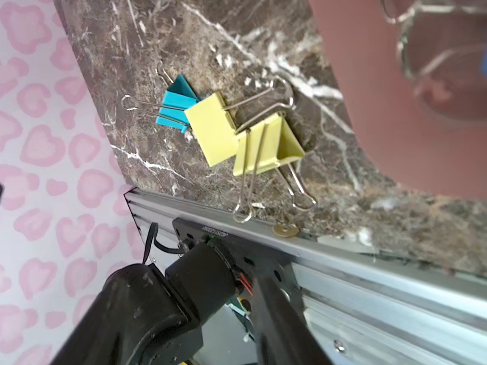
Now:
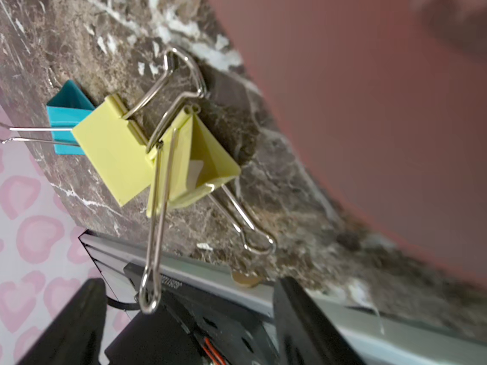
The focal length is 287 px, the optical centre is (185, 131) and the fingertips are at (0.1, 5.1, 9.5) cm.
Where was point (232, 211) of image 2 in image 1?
[290, 181]
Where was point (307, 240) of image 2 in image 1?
[338, 202]
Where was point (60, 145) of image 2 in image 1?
[162, 118]
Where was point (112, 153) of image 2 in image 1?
[211, 131]
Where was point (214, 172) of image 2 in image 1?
[286, 154]
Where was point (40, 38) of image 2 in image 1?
[160, 40]
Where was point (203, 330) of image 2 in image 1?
[240, 268]
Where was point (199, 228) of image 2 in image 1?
[258, 191]
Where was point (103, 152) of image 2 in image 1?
[204, 129]
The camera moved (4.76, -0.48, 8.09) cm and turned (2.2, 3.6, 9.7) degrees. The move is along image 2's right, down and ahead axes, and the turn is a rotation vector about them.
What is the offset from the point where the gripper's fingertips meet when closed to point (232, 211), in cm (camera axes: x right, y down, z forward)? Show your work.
Same point in image 1: (290, 181)
Lens distortion: small
With the camera's turn undone = (290, 181) rotated by (-2.2, -3.6, -9.7) degrees = (278, 175)
Shift in x = 278 - 232 = 46 px
Pixels from centre = 278 - 185 = 93 px
Depth = (focal length * move right - pixels from centre * move ahead) / shift = (287 * 4.76 - 93 * 8.09) / 46 = (1366.12 - 752.37) / 46 = 613.75 / 46 = 13.3 cm
Right of the camera: about 2.2 cm
Down from the camera: about 3.5 cm
Offset = (right, down, depth) - fingertips = (2.2, 3.5, 13.3) - (0.1, 5.1, 9.5) = (2.1, -1.6, 3.8) cm
Between the fingers? no
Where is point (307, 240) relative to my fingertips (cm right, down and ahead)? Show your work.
Same point in image 1: (338, 202)
Lens distortion: small
With the camera's turn undone = (338, 202) rotated by (-2.2, -3.6, -9.7) degrees = (327, 186)
Shift in y = 186 - 240 = -54 px
Pixels from centre = 186 - 131 = 55 px
Depth = (focal length * move down - pixels from centre * move ahead) / shift = (287 * (-0.48) - 55 * 8.09) / (-54) = (-137.76 - 444.95) / (-54) = -582.71 / (-54) = 10.8 cm
Right of the camera: about 4.6 cm
Down from the camera: about 3.8 cm
Offset = (right, down, depth) - fingertips = (4.6, 3.8, 10.8) - (0.1, 5.1, 9.5) = (4.5, -1.3, 1.3) cm
Between the fingers? no
